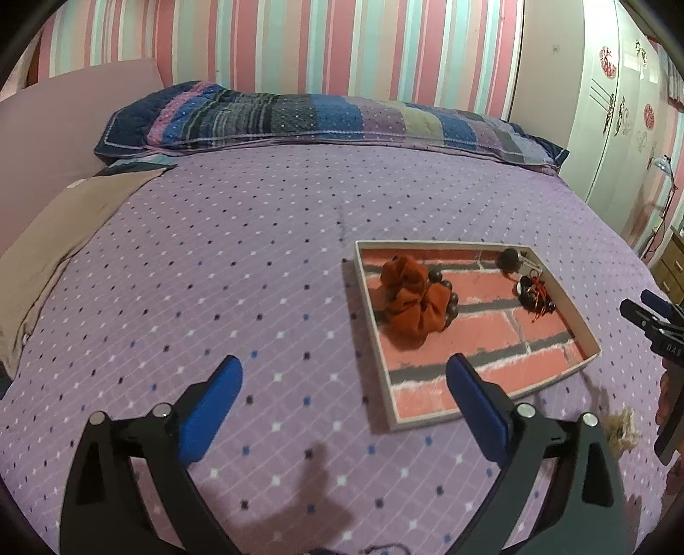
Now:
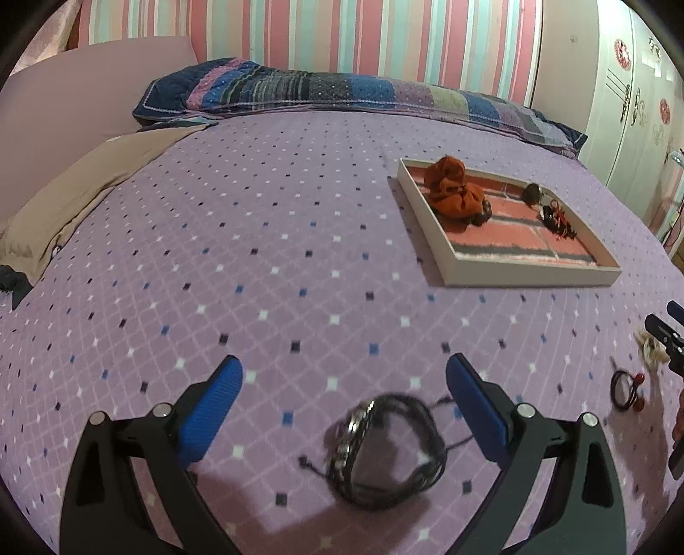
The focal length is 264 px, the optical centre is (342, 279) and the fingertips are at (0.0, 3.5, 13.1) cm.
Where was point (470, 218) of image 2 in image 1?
[430, 331]
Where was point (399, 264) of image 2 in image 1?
[342, 409]
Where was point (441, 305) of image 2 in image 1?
[382, 457]
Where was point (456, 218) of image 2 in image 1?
[413, 335]
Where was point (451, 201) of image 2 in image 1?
[408, 316]
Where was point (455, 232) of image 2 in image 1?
[412, 349]
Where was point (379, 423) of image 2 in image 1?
out of view
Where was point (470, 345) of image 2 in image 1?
[404, 497]
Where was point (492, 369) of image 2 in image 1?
[424, 516]
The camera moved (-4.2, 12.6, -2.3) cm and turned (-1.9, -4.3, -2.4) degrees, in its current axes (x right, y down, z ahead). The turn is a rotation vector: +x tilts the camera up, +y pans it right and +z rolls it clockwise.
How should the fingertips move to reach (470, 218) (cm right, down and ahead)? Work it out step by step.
Same point in image 1: (430, 331)
Lens distortion: too large to triangulate
Depth by eye ≈ 29.7 cm
Right of the camera ≈ 16.1 cm
Down from the camera ≈ -7.7 cm
Offset = (right, down, depth) - fingertips = (16.1, -7.7, 29.7) - (0.0, 3.5, 13.1) = (16.1, -11.2, 16.6) cm
Between the fingers? no
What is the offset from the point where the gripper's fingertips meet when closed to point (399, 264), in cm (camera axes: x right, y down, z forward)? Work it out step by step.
Same point in image 1: (342, 409)
Lens distortion: too large to triangulate
Depth by eye ≈ 24.5 cm
Right of the camera = (x - centre x) · depth / focal length = (399 - 342) · 24.5 / 264 = 5.3 cm
Down from the camera = (y - centre y) · depth / focal length = (264 - 279) · 24.5 / 264 = -1.4 cm
Offset = (right, down, depth) - fingertips = (5.3, -1.4, 24.5) - (0.0, 3.5, 13.1) = (5.3, -4.9, 11.4) cm
Between the fingers? no
